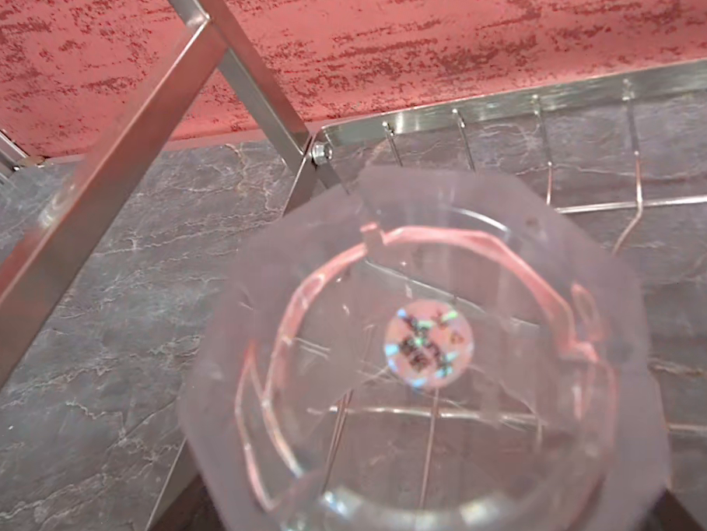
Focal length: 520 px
depth of pixel x=520, y=18
Answer: Looks like 29.5 cm.
How far is pixel x=90, y=115 from where the picture was taken?
Answer: Its depth is about 52.0 cm.
How far do you reckon pixel x=121, y=459 is from pixel x=533, y=161?
Answer: approx 26.1 cm
In this picture, how far from the camera is pixel x=533, y=161?
Answer: Pixel x=533, y=161 sits about 28.0 cm away.
